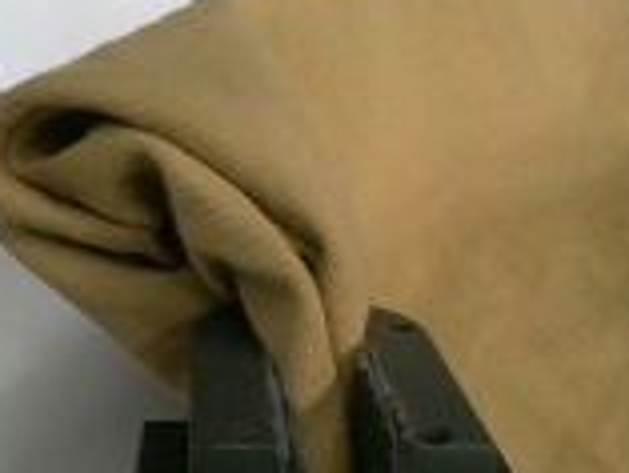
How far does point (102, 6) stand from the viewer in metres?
0.19

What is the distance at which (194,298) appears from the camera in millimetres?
96

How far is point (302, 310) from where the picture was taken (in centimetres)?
8.8

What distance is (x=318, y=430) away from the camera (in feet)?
0.29

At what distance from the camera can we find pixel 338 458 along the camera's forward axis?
0.09 metres

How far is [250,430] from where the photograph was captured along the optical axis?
0.254 ft

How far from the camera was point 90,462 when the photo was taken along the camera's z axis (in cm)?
13.7
